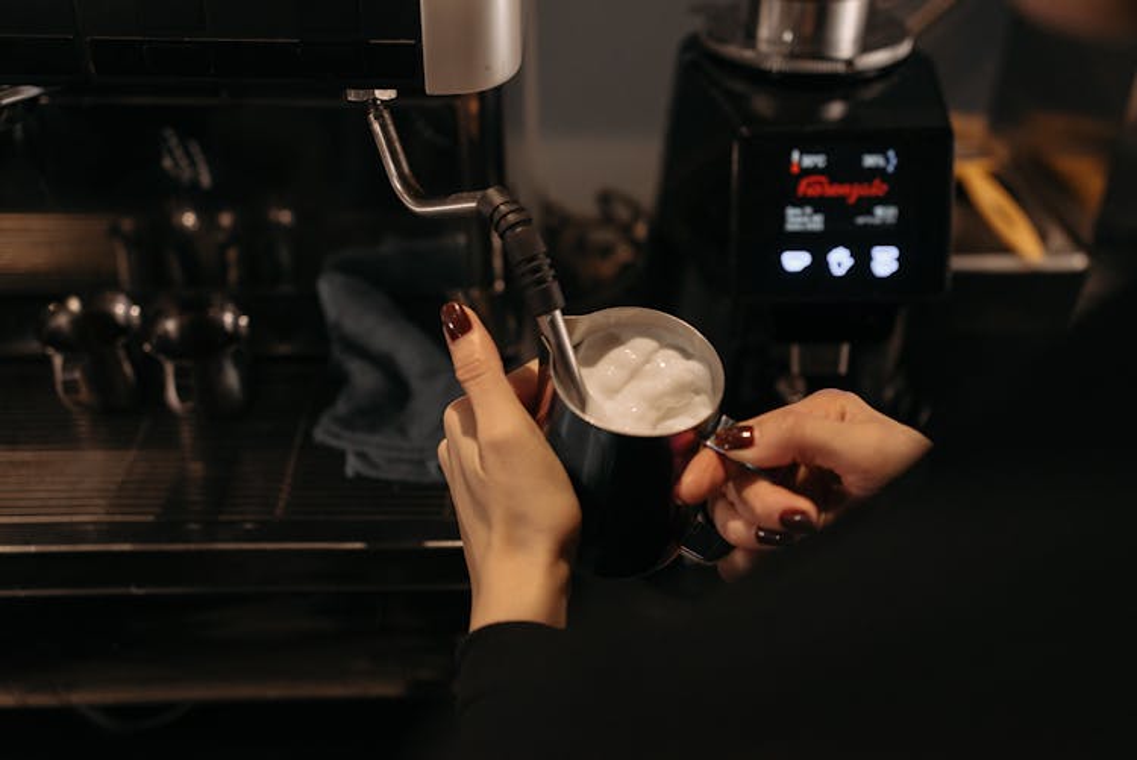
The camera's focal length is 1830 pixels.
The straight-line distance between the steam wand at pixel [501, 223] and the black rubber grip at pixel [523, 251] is 24 millimetres.
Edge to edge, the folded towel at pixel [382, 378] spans 98 millimetres.
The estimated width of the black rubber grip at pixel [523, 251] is 19 millimetres.
